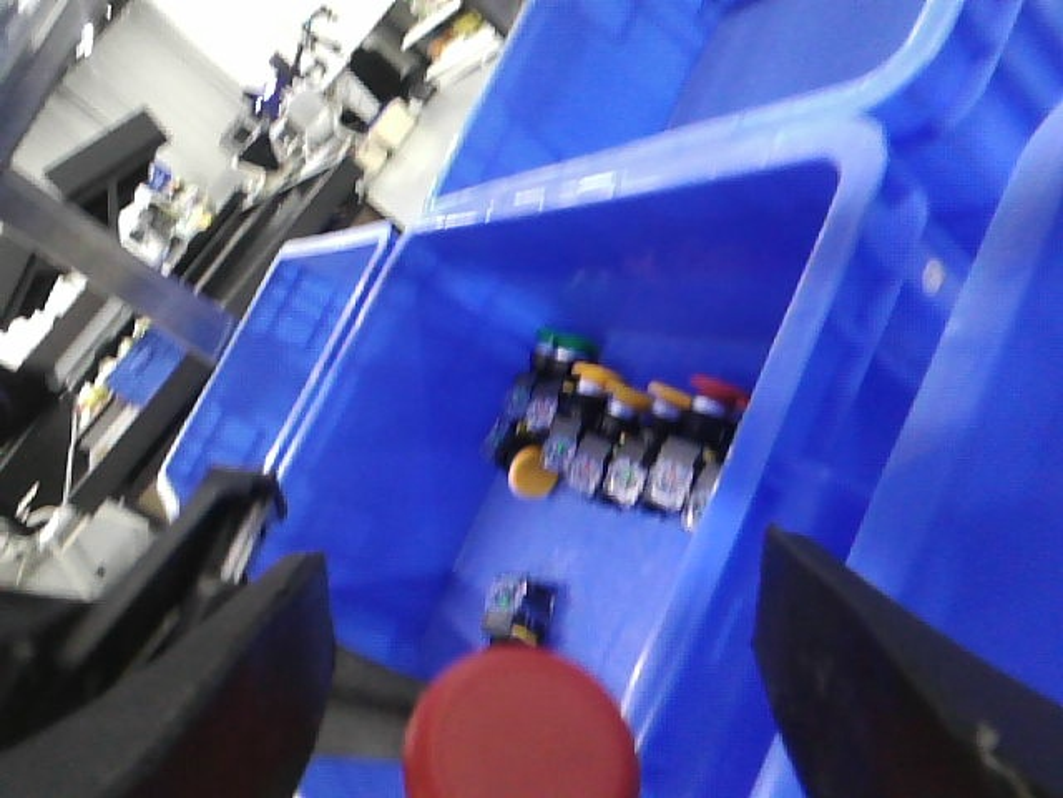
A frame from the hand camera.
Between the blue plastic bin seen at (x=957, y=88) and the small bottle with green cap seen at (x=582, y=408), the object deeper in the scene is the small bottle with green cap.
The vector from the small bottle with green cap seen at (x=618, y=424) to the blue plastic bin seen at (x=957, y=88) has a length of 11.5 in.
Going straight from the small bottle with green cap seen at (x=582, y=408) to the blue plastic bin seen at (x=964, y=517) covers 14.5 in.
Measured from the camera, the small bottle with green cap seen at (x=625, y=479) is 19.2 in away.
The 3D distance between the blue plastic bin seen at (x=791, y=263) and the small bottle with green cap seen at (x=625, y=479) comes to 6.9 in.
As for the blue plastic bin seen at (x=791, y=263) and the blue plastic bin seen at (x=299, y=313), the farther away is the blue plastic bin seen at (x=299, y=313).
